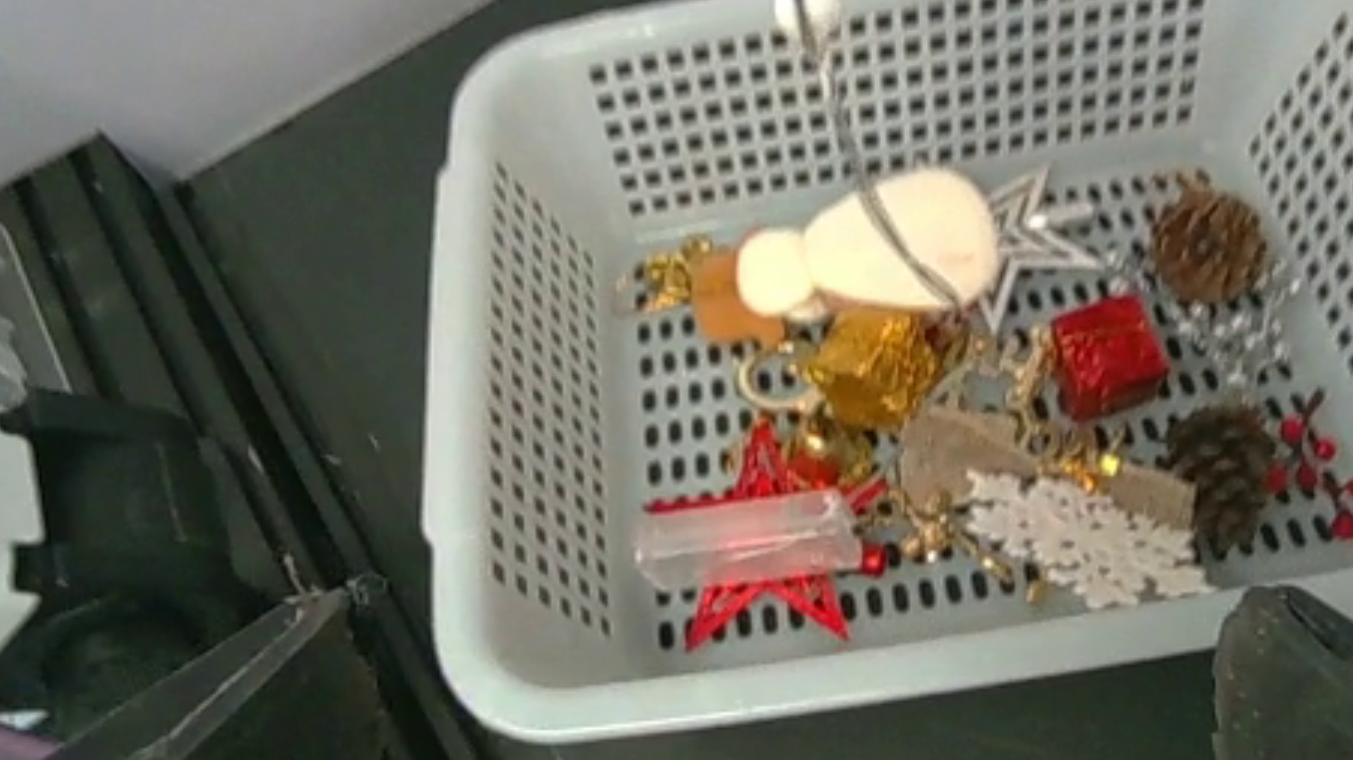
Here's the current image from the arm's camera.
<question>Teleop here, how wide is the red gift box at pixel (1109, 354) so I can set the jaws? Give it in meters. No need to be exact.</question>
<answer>0.04 m</answer>
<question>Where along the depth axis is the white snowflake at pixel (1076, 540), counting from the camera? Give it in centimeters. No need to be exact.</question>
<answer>39 cm</answer>
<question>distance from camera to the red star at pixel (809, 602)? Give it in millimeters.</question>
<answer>418 mm</answer>
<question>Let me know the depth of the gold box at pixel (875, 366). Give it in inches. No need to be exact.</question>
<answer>16 in</answer>
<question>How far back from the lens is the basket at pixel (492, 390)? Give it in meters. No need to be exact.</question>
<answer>0.39 m</answer>
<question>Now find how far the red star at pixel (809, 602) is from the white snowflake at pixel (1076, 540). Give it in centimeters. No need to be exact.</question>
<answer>10 cm</answer>
